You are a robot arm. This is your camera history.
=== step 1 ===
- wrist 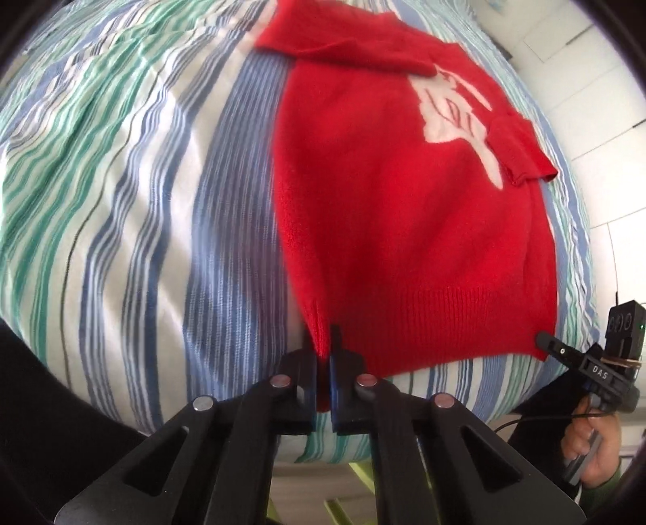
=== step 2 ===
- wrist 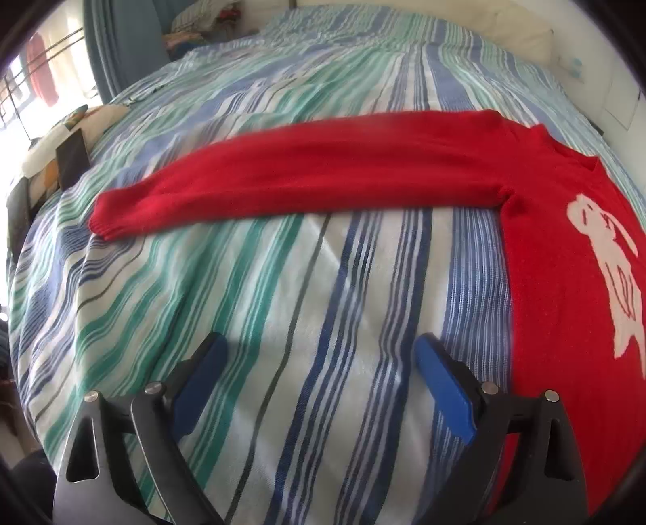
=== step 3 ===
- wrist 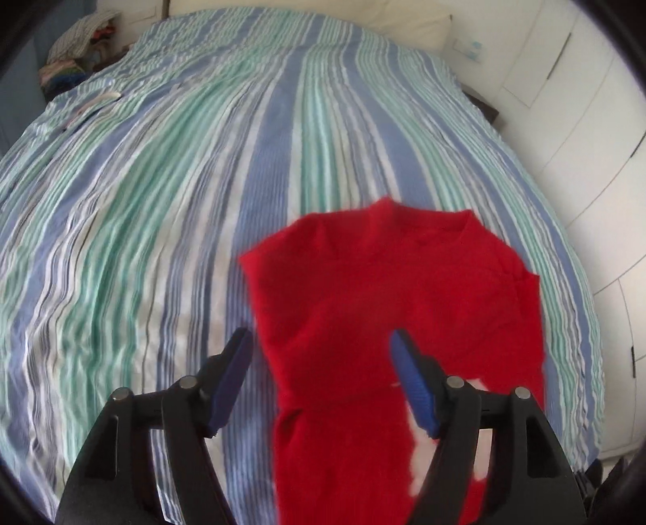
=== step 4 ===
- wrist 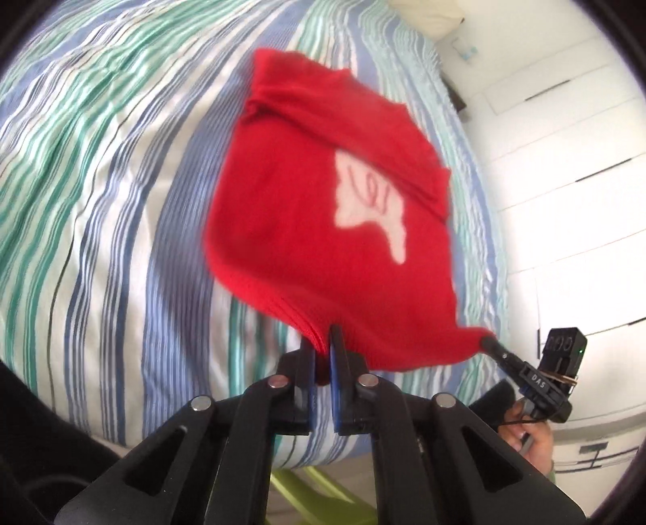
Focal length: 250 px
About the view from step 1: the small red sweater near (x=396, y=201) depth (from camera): 6 inches.
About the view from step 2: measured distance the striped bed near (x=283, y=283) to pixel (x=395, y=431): 3 inches.
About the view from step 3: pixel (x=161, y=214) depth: 9 inches.
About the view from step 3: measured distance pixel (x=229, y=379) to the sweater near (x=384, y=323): 6 inches.
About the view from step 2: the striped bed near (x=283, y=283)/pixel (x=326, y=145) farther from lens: Pixel (x=326, y=145).
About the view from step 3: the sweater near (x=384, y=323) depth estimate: 8 inches.
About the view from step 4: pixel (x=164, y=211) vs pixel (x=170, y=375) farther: Pixel (x=164, y=211).
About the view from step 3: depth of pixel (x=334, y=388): 7 inches.
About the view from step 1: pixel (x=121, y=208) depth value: 4 inches.
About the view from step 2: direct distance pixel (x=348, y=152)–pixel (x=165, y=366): 7 inches.
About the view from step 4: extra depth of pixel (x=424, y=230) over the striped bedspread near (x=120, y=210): 8 inches.
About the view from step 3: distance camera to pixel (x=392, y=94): 22 inches.
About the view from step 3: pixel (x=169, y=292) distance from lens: 8 inches.
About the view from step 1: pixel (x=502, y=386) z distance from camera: 6 inches.
